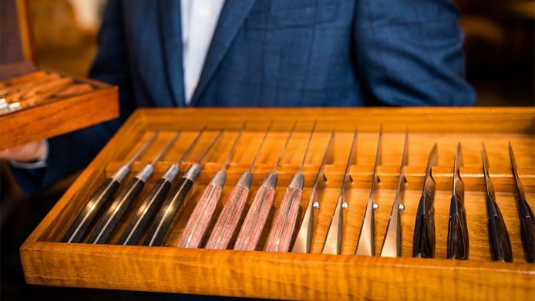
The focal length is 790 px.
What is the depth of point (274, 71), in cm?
113.9
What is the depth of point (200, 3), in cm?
112.7
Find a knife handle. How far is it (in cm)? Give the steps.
Location: (168, 212)
Edge pixels: (149, 245), (187, 178)
Size in pixels = sqrt((187 - 149)^2 + (245 - 178)^2) = 77 px
Real size ≈ 7.8 cm
Distance = focal length * real size / size in pixels = 790 * 7.8 / 77 = 80.0 cm
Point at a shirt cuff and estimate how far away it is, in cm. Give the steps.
Location: (33, 164)
Edge pixels: (14, 167), (48, 154)
Size in pixels = sqrt((48 - 14)^2 + (167 - 154)^2) = 36 px
Real size ≈ 5.5 cm
Distance = focal length * real size / size in pixels = 790 * 5.5 / 36 = 120.7 cm
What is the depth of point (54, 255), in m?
0.748
